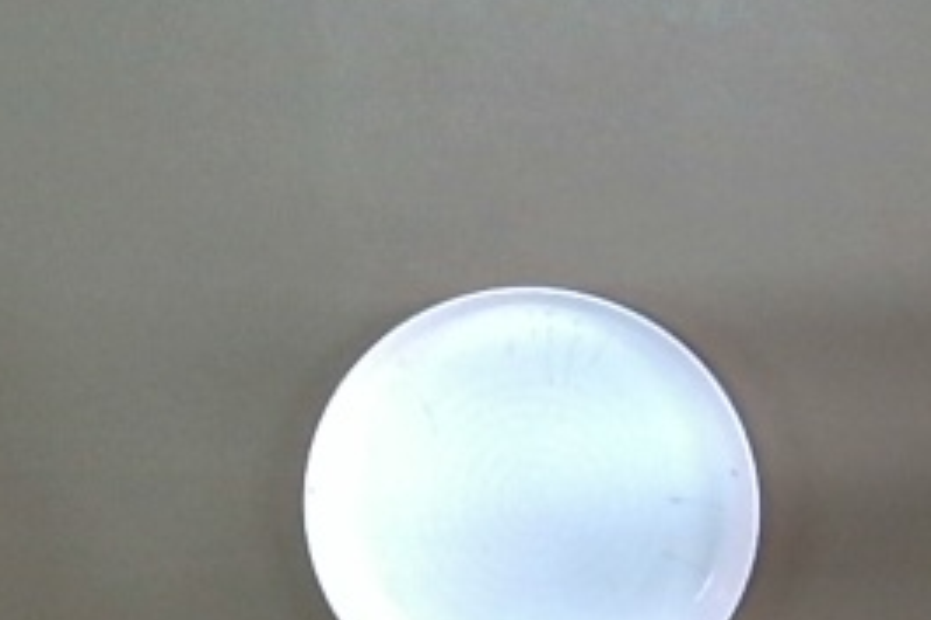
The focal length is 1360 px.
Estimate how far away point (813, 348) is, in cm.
55.9
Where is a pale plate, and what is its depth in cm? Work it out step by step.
Pixel: (533, 506)
Opposite edges: (306, 506), (757, 506)
Apparent size = 757 − 306 = 451 px
Real size ≈ 18.7 cm
Depth = focal length × real size / apparent size = 1360 × 18.7 / 451 = 56.4 cm
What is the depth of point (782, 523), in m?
0.572
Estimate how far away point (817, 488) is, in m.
0.570
